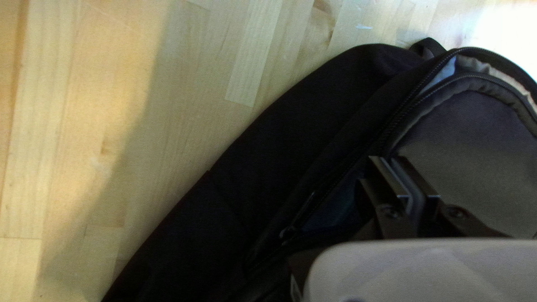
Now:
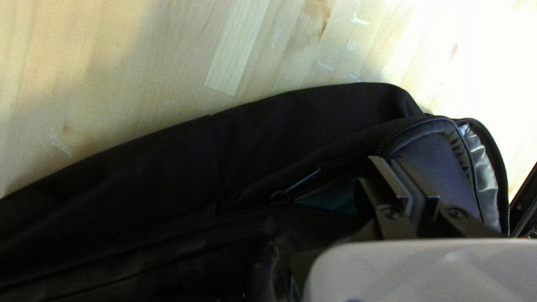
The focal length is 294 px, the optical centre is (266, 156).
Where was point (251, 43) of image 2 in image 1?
[265, 57]
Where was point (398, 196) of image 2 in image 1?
on the gripper
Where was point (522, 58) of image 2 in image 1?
[527, 45]
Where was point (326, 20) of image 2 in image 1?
[332, 28]
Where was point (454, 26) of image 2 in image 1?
[455, 22]
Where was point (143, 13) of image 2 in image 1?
[166, 39]
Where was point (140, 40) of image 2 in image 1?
[165, 64]
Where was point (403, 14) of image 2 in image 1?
[404, 15]
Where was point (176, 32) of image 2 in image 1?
[196, 53]
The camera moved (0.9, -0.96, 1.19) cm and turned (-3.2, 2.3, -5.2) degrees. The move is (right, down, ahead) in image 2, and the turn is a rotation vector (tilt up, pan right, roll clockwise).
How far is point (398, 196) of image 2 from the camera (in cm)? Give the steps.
Same point in image 1: it moves with the camera, so can't triangulate
Estimated depth ≈ 12.0 cm
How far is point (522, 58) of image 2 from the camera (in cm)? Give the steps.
Same point in image 1: (527, 45)
Lens distortion: small
Without the rotation = (527, 45) rotated by (3.2, -2.3, 5.2) degrees = (521, 54)
Parallax in y = 54 - 58 = -4 px, too small to triangulate
Estimated depth ≈ 38.0 cm
